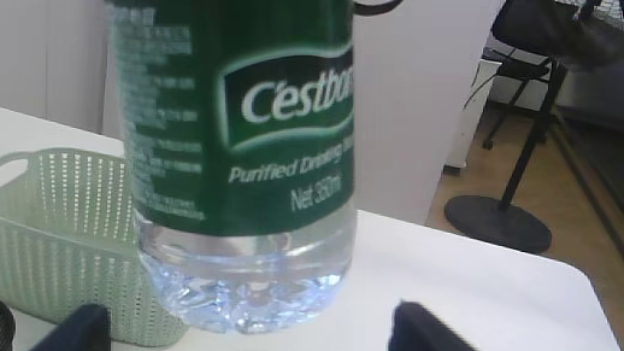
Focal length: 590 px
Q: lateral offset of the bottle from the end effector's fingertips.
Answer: Roughly 0.4 cm left.
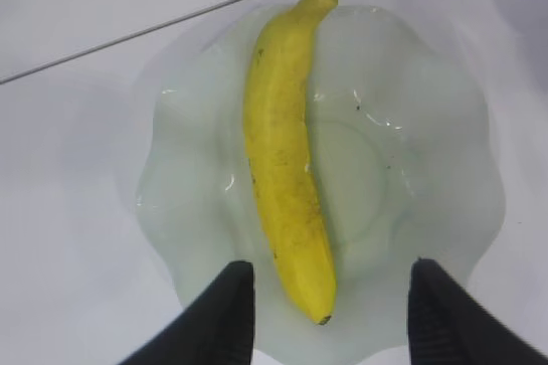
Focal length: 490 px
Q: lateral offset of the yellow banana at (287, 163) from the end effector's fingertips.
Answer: Roughly 2.5 cm left.
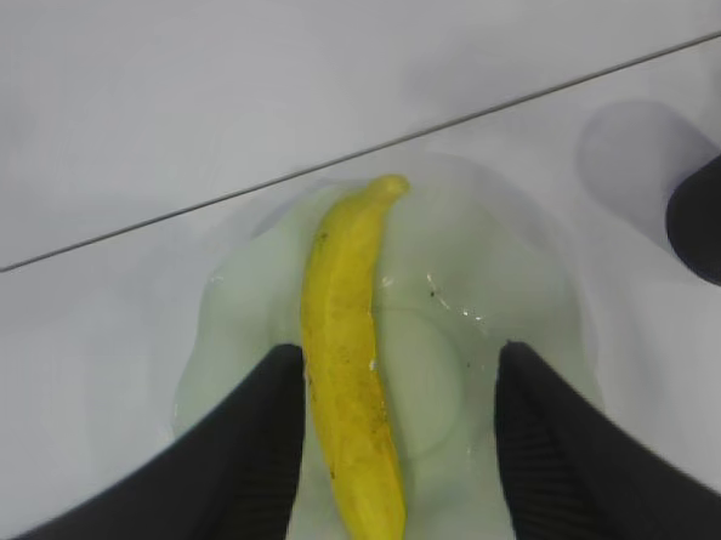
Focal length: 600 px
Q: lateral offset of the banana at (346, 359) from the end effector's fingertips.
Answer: Roughly 2.6 cm left.
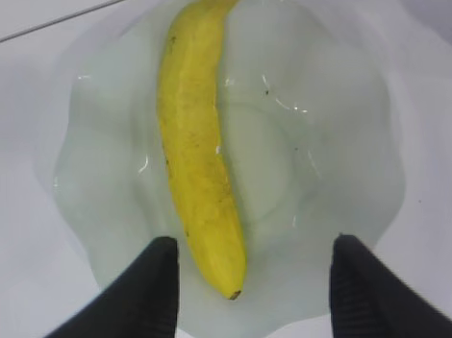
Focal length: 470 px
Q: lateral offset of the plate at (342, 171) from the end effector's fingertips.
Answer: Roughly 6.7 cm right.
